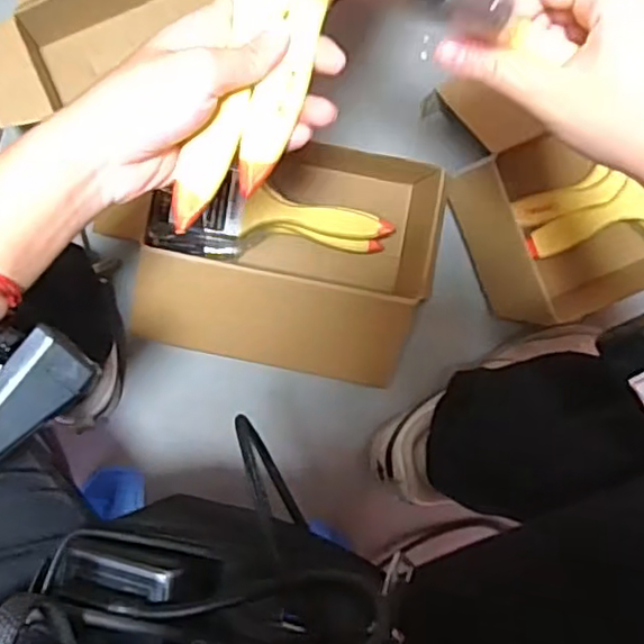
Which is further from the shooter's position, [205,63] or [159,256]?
[159,256]

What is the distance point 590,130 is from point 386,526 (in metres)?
0.448

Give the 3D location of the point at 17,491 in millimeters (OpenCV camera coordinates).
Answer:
(-146, 80, 329)

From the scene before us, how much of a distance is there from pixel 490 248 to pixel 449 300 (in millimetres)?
67

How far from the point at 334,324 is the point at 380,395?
0.087 m

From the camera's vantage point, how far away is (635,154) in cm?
28.7

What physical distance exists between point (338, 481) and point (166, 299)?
0.754ft

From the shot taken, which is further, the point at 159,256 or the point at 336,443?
the point at 336,443

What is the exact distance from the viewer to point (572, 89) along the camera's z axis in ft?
0.944

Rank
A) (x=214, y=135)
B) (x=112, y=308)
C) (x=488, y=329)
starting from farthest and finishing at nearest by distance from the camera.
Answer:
(x=488, y=329) → (x=112, y=308) → (x=214, y=135)

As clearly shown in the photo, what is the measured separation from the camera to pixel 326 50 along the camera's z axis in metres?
0.297

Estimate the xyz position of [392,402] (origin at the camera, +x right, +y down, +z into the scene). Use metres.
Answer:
(0.058, 0.069, 0.668)

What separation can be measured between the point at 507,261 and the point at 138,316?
1.017 ft

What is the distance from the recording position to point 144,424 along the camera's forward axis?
63.4 centimetres

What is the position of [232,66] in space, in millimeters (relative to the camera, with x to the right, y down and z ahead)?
(-36, -102, 269)

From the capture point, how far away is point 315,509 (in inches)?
26.09

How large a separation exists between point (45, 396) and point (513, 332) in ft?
1.651

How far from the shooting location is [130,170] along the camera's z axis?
27.8cm

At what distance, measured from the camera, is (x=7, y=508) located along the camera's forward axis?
322 millimetres

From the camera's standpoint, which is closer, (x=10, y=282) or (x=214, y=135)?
(x=10, y=282)

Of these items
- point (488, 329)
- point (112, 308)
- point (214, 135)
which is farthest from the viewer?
point (488, 329)

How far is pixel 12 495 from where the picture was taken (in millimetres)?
326

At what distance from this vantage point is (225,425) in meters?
0.643
